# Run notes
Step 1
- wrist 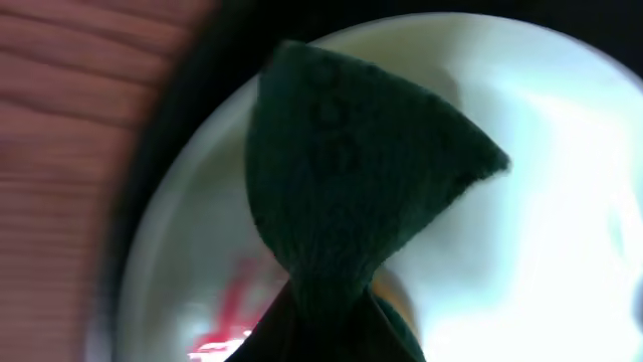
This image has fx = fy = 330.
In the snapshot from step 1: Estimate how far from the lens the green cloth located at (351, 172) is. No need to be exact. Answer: about 7 cm
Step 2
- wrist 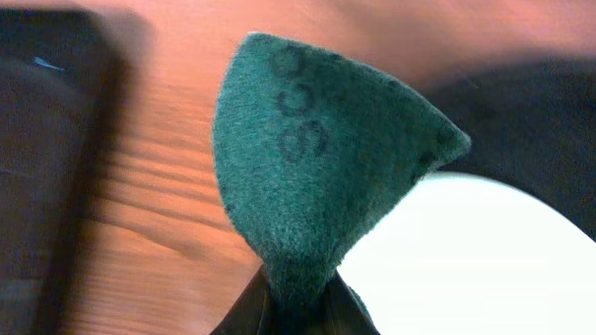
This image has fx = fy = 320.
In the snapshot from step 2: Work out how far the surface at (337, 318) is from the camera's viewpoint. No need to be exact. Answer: about 6 cm
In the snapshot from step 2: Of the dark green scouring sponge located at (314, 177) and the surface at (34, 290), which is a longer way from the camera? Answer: the surface at (34, 290)
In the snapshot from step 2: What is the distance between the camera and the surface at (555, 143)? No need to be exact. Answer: about 19 cm
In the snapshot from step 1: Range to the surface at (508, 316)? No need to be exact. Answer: about 12 cm
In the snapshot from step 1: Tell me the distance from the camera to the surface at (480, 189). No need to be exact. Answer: about 12 cm
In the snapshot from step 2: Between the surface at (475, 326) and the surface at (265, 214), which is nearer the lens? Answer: the surface at (265, 214)
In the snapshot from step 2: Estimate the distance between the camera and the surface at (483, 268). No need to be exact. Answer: about 18 cm
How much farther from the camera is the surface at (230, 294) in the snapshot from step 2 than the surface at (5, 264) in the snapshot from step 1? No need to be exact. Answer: 9 cm
